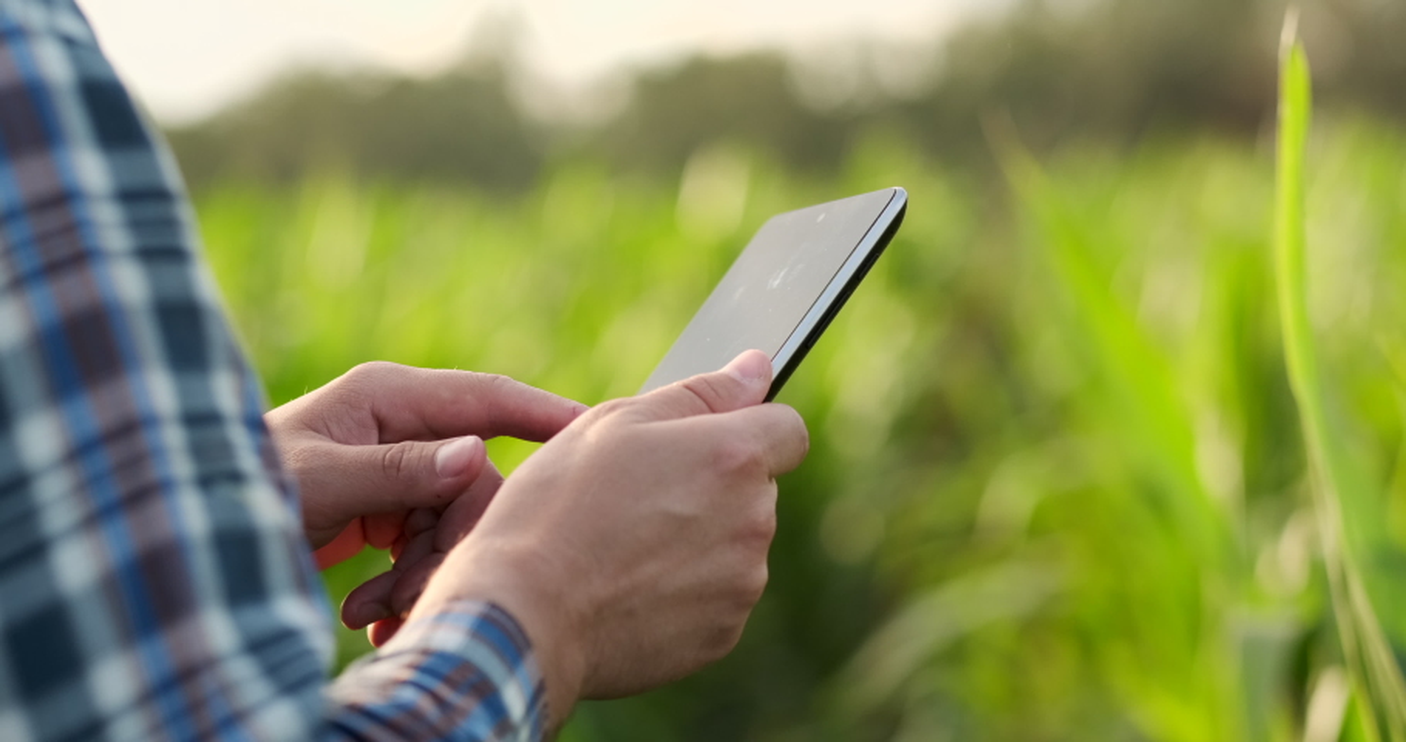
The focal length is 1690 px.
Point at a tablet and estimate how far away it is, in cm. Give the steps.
Pixel: (785, 288)
Edge pixels: (640, 390), (903, 189)
Size in the image = √((903 - 640)² + (390 - 189)²) = 331 px
Actual size ≈ 12.5 cm
Distance from the camera = focal length · actual size / size in the image = 1690 · 12.5 / 331 = 63.8 cm
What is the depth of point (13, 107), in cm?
41.6
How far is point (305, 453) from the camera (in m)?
0.613
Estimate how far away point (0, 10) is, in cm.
41.8
